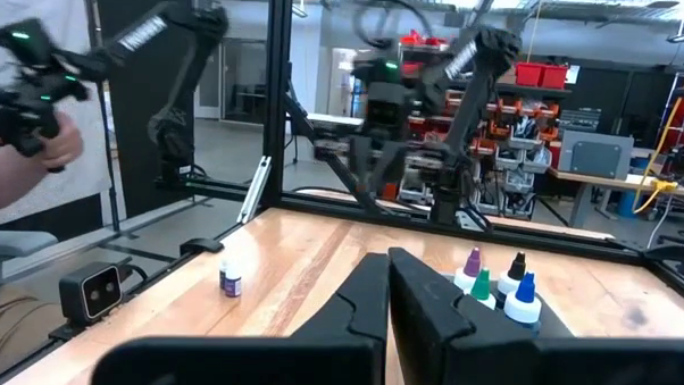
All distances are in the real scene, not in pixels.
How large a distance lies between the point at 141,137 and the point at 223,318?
2565mm

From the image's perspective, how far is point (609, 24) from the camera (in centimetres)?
394.4

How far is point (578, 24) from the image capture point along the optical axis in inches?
158.19

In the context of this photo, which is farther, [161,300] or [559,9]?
[559,9]

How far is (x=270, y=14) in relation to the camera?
687mm

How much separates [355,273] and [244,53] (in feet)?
16.064

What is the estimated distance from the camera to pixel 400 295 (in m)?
0.083

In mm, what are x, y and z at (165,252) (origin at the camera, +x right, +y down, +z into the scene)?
(-1107, 379, 2318)

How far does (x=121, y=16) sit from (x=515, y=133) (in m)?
2.406

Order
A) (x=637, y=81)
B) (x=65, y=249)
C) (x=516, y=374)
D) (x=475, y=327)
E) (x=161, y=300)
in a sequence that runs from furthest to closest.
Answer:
1. (x=637, y=81)
2. (x=65, y=249)
3. (x=161, y=300)
4. (x=475, y=327)
5. (x=516, y=374)

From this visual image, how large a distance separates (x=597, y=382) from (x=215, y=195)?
2.775 feet

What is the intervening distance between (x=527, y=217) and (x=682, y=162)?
100.3 centimetres

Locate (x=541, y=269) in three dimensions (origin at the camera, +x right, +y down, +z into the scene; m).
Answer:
(0.331, 0.128, 0.595)

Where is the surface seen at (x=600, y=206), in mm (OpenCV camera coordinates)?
(2477, 131, 3420)

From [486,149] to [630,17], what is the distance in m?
3.316

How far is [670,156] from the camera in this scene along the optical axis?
2.144m

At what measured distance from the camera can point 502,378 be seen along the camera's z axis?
4.0cm

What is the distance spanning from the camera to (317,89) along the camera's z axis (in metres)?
4.769

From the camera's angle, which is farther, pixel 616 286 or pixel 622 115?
pixel 622 115

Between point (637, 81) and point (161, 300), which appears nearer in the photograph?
point (161, 300)

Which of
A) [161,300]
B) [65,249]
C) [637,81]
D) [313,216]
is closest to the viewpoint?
[161,300]

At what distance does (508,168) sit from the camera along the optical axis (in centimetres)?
209.7

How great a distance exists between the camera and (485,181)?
2.203 metres
